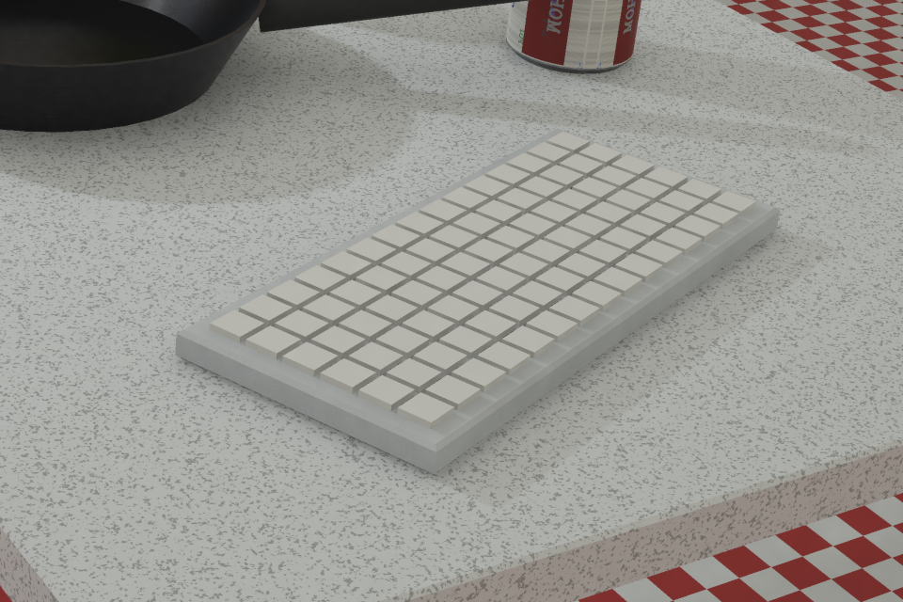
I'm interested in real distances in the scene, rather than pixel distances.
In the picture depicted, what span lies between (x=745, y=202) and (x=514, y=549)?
311mm

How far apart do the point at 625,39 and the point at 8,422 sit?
1.667 ft

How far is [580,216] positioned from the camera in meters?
1.00

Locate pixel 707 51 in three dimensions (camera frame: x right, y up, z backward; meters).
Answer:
(0.152, 0.148, -1.263)

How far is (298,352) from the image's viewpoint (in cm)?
86.4

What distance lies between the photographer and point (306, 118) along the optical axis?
1.11 m

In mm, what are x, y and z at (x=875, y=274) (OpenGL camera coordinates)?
(203, 13, -1024)

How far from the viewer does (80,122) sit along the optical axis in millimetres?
1062

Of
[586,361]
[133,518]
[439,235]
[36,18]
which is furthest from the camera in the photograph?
[36,18]

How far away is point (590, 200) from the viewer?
102.1 cm

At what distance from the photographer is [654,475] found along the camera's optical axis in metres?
0.84

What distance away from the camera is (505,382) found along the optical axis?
867 millimetres

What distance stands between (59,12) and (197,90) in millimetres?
136

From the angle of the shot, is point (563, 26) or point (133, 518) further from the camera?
point (563, 26)

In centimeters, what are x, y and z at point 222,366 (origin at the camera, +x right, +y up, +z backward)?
(-9.3, -2.7, -86.8)

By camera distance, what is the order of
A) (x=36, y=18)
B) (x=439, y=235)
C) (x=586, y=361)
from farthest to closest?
(x=36, y=18) > (x=439, y=235) > (x=586, y=361)

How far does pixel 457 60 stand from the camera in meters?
1.21

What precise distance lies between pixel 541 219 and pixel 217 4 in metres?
0.28

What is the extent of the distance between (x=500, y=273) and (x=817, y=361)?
145mm

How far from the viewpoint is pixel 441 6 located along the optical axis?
3.767 feet

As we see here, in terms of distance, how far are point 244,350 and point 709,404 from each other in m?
0.20

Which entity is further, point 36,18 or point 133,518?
point 36,18

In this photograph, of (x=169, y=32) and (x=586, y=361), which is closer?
(x=586, y=361)
